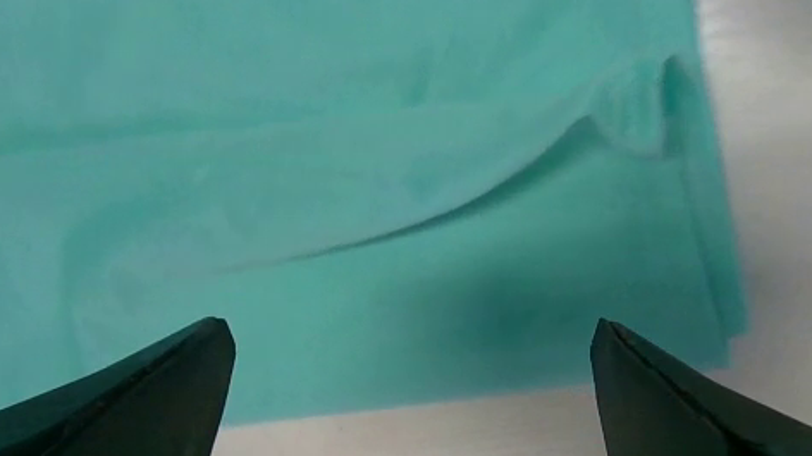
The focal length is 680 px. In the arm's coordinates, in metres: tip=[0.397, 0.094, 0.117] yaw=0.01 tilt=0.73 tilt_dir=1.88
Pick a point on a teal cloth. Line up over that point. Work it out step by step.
Teal cloth: at (360, 100)
Where the gripper would land: (492, 255)
Offset right in the image ≈ -0.049 m
Offset up in the image ≈ 0.054 m
Image right, in the arm's axes = (cos(yaw), sin(yaw)) = (cos(0.01), sin(0.01)) = (1.000, 0.010)
Image up, in the arm's axes = (-sin(yaw), cos(yaw)) = (-0.010, 1.000)
Move = offset right × image right + offset up × image up = -0.049 × (1.000, 0.010) + 0.054 × (-0.010, 1.000) = (-0.050, 0.054) m
Target = tip + move = (0.397, 0.094) + (-0.050, 0.054) = (0.347, 0.148) m
Length of the move = √((-0.050)² + 0.054²) = 0.074 m
Lined up already (within 0.02 m)? 0.074 ≥ 0.02, so no
